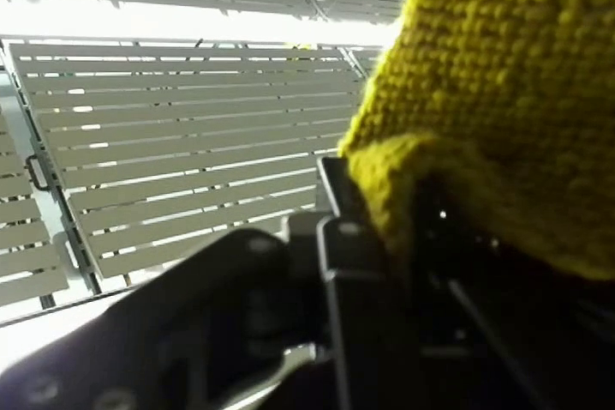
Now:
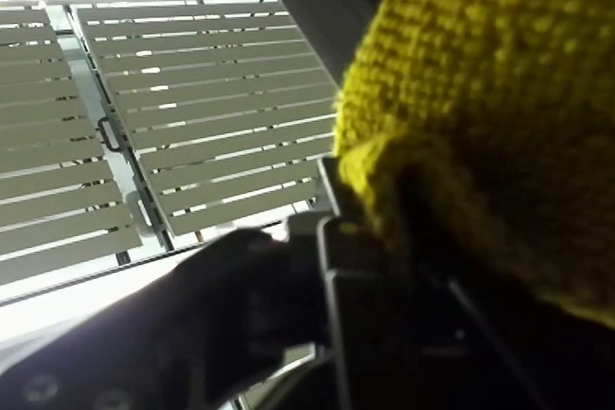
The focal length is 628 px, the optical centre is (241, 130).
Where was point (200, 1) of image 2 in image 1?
[135, 42]
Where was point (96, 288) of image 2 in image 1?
[19, 333]
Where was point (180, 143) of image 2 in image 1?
[111, 183]
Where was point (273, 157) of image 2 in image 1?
[205, 200]
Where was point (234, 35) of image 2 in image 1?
[169, 78]
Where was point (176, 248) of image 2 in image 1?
[103, 291]
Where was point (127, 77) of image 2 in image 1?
[58, 115]
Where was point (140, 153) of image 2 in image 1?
[69, 193]
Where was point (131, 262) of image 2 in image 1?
[56, 305]
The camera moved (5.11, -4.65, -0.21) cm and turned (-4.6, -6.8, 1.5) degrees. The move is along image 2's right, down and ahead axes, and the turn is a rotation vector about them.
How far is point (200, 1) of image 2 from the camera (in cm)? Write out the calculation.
Same point in image 1: (135, 42)
Lens distortion: small
Without the rotation = (135, 42) rotated by (4.6, 6.8, -1.5) degrees = (207, -7)
Shift in y = -7 − 1 = -8 px, too small to triangulate
Estimated depth ≈ 429.8 cm
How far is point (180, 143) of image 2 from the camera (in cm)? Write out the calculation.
Same point in image 1: (111, 183)
Lens distortion: small
Without the rotation = (111, 183) rotated by (4.6, 6.8, -1.5) degrees = (188, 134)
Shift in y = 134 − 143 = -9 px, too small to triangulate
Estimated depth ≈ 367.2 cm
